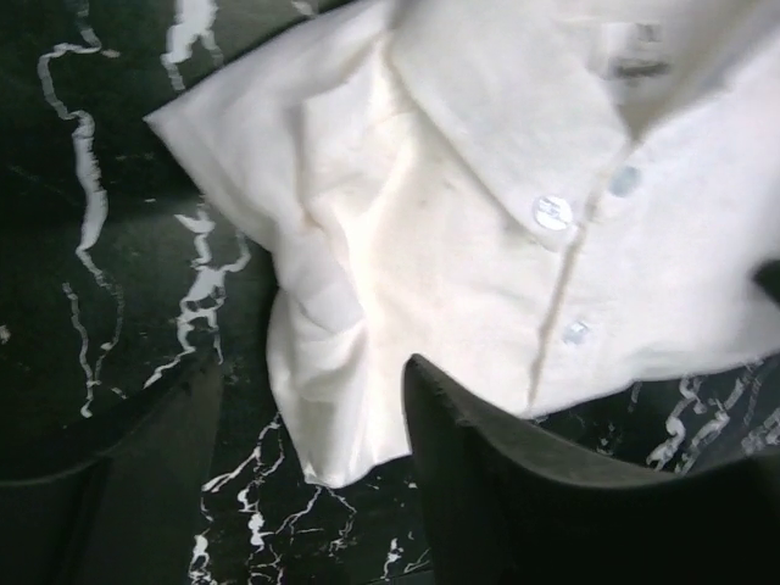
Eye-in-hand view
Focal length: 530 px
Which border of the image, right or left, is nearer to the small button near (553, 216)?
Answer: Right.
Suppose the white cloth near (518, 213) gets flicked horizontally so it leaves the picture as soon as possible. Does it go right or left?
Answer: Right.
